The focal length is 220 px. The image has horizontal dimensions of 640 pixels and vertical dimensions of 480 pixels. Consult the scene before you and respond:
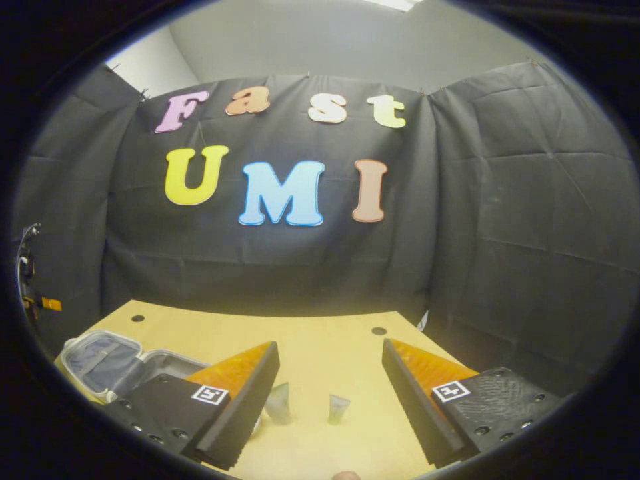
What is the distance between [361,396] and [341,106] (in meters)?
1.168

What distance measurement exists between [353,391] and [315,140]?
95.4 cm

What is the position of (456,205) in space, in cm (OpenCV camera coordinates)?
(57.5, -17.4, 75.5)

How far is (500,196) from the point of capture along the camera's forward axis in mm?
566

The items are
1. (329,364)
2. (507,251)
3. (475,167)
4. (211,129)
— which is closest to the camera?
(329,364)

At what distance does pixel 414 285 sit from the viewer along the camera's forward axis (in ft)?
2.802

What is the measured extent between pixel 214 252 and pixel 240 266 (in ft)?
0.419

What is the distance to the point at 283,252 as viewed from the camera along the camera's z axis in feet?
2.643

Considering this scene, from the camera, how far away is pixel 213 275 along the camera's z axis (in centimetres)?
78.2

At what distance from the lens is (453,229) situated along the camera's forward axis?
30.08 inches

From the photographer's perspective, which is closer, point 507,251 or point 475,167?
point 507,251

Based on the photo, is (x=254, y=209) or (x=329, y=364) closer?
(x=329, y=364)

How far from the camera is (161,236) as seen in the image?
74.3 centimetres

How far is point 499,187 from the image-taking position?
1.862 ft

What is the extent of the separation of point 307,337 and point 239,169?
73.9cm

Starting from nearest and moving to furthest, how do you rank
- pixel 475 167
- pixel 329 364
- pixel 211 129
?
pixel 329 364 < pixel 475 167 < pixel 211 129

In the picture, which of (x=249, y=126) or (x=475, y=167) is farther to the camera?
(x=249, y=126)

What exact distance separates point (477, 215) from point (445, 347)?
0.657 metres

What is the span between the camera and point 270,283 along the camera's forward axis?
2.647 ft

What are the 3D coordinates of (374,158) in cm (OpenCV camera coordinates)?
(22.5, -39.4, 81.6)

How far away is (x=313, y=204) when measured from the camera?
804 millimetres

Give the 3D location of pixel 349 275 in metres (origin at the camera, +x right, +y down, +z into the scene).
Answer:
(0.119, 0.163, 0.837)

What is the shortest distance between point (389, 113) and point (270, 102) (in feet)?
1.837
